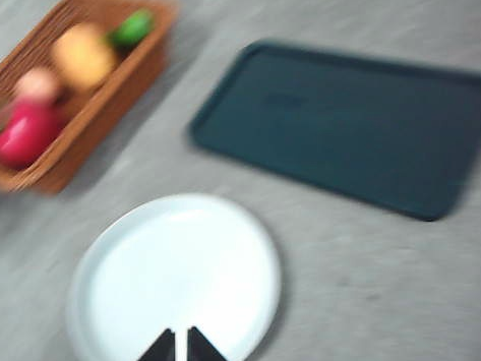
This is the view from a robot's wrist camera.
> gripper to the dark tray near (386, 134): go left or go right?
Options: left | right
right
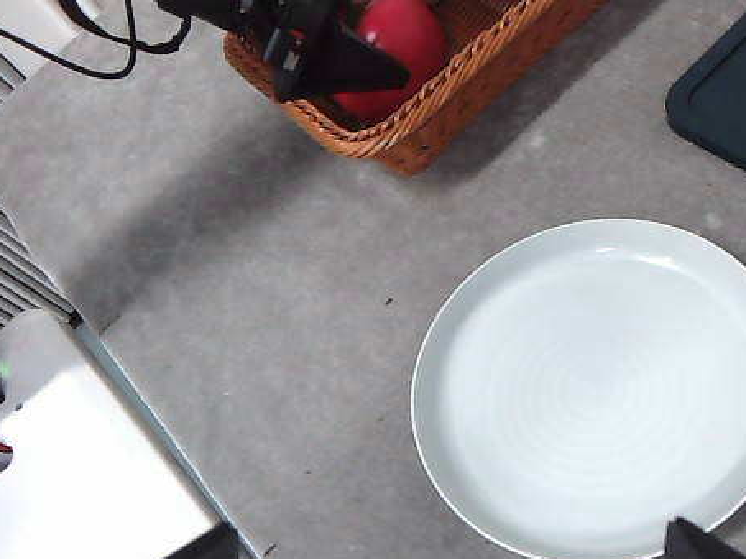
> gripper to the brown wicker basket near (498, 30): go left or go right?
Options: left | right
right
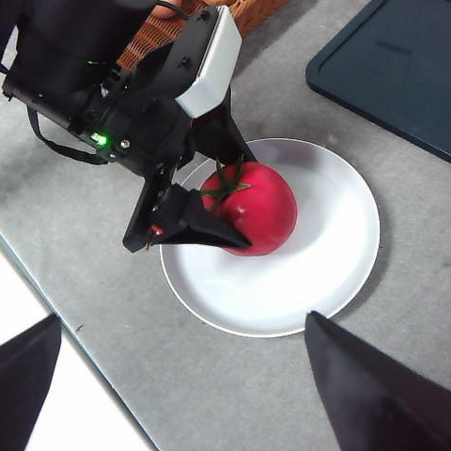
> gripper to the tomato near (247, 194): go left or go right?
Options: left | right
right
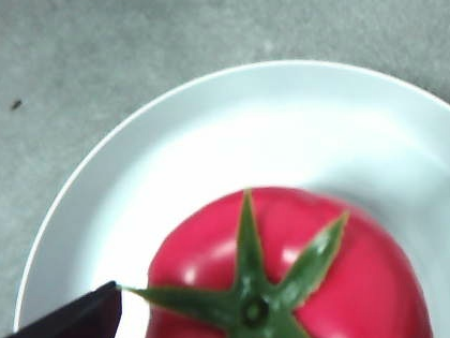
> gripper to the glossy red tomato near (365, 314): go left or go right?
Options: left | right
right
